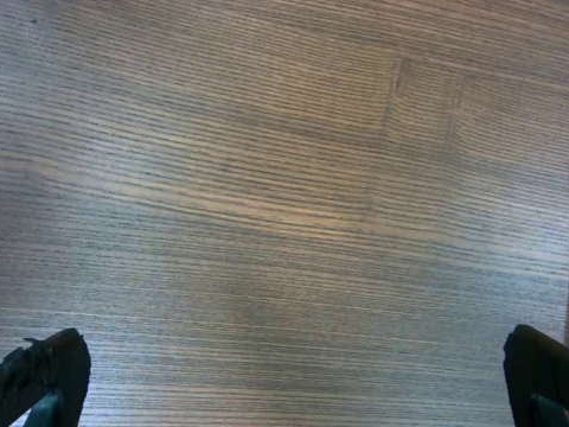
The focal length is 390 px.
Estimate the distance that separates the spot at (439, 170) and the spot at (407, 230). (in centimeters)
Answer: 3.7
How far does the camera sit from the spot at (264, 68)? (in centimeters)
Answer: 19.1
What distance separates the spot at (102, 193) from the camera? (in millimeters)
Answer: 187
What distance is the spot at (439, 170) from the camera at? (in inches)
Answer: 8.1
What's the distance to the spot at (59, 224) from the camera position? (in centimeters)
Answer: 18.6
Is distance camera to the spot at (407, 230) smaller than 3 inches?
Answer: no
